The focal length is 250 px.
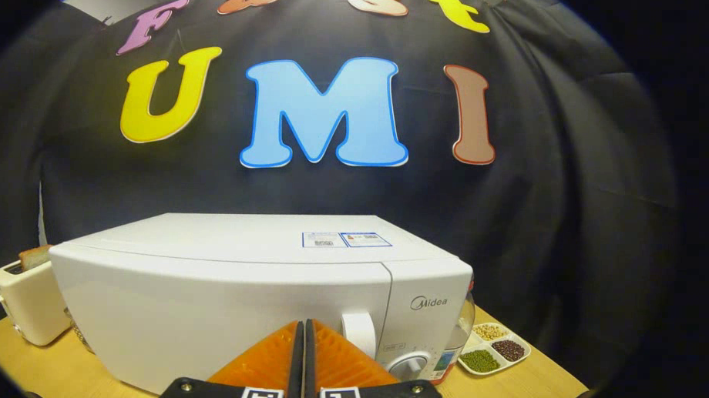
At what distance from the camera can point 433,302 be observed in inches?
6.41

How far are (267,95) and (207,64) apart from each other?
21.1 centimetres

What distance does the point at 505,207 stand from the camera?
58.1 cm

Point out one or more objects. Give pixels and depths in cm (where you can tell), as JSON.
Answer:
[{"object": "cream-coloured toaster", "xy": [31, 306]}, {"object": "light wooden table", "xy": [66, 382]}, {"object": "white vertical door handle", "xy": [359, 331], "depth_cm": 13.5}, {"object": "white sectioned dish", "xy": [497, 352], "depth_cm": 29.0}, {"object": "round white control dial", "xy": [410, 364], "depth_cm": 16.0}, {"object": "black cloth booth wall", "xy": [566, 190]}]

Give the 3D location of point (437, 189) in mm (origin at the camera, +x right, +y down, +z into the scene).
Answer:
(187, -27, 549)

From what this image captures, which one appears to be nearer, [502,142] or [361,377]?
[361,377]

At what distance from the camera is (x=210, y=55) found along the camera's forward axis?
0.467 m

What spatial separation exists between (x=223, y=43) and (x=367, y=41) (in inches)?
14.43

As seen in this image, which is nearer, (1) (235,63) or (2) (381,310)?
(2) (381,310)

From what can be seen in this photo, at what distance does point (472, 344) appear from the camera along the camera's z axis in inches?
13.13

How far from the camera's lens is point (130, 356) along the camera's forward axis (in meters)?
0.115

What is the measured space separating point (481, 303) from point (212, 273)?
69.6 centimetres

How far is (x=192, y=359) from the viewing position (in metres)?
0.129

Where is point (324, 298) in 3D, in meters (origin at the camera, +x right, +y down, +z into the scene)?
(-0.017, 0.071, 0.146)

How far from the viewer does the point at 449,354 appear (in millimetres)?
209

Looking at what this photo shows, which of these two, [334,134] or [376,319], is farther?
[334,134]

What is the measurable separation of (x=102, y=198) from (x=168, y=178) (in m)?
0.256

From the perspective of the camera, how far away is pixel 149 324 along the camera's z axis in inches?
4.75
